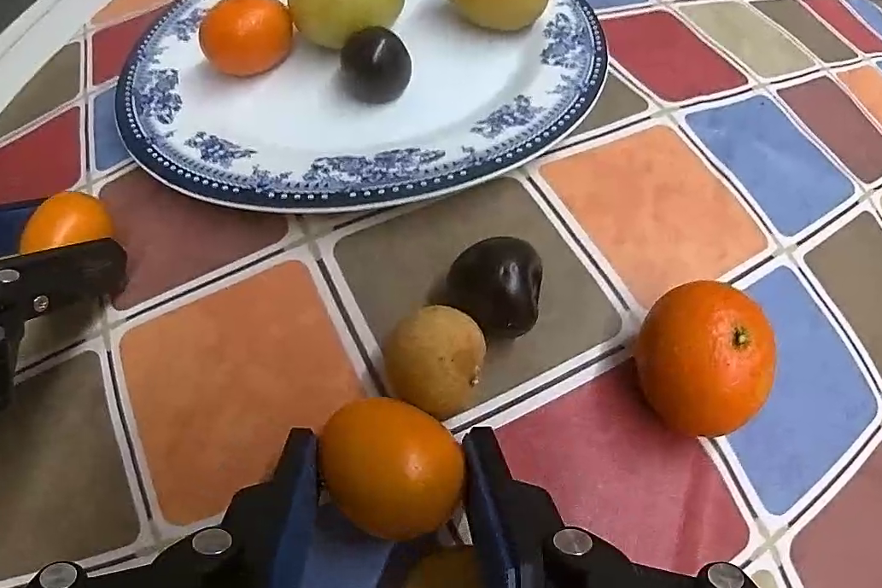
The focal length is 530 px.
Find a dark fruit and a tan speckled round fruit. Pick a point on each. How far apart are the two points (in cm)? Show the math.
Dark fruit: at (493, 282), depth: about 13.3 cm
Tan speckled round fruit: at (436, 347), depth: about 12.3 cm
Difference across the image: about 2.2 cm
Depth difference = 13.3 - 12.3 = 1.0 cm
Total distance = sqrt(difference across the image^2 + depth difference^2) = sqrt(2.2^2 + 1.0^2) = 2.4 cm
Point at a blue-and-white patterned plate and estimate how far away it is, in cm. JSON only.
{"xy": [280, 139], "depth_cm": 18.7}
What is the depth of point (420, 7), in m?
0.23
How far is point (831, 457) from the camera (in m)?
0.12
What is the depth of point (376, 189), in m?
0.16
